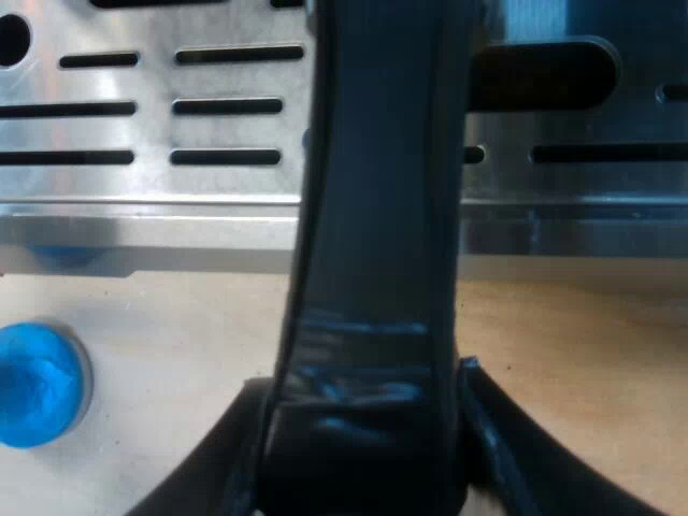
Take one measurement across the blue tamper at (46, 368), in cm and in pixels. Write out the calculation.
Actual size ≈ 4.9 cm
Endpoints: (46, 321), (46, 444)
Size in the image = 444 - 321 = 123 px
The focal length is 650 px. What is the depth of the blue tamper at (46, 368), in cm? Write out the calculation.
Depth = focal length · actual size / size in the image = 650 · 4.9 / 123 = 25.9 cm
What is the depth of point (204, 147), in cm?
20.9
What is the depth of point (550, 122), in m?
0.186
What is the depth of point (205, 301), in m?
0.268
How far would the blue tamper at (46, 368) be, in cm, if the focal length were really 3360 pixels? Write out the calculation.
Depth = focal length · actual size / size in the image = 3360 · 4.9 / 123 = 133.9 cm
